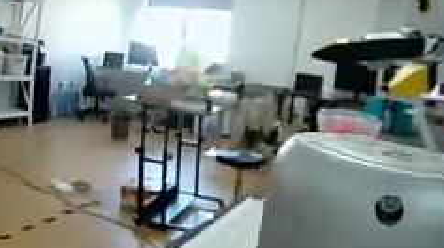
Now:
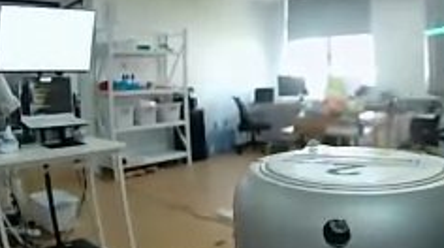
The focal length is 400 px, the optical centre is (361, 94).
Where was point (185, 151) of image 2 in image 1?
[26, 110]
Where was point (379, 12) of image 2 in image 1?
out of view
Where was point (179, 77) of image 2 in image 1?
[32, 28]
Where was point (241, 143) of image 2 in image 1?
[84, 109]
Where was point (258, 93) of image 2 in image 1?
[108, 56]
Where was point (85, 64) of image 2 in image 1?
out of view
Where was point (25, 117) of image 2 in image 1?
out of view
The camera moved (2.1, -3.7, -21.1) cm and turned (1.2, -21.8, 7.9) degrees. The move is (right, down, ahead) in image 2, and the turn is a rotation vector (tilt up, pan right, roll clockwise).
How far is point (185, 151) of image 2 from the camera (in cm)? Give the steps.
In image 1: (26, 110)
Lens distortion: too large to triangulate
Depth by eye ≈ 482.7 cm
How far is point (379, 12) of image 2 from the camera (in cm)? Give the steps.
In image 1: out of view, so can't triangulate
Depth by eye ≈ 545.4 cm
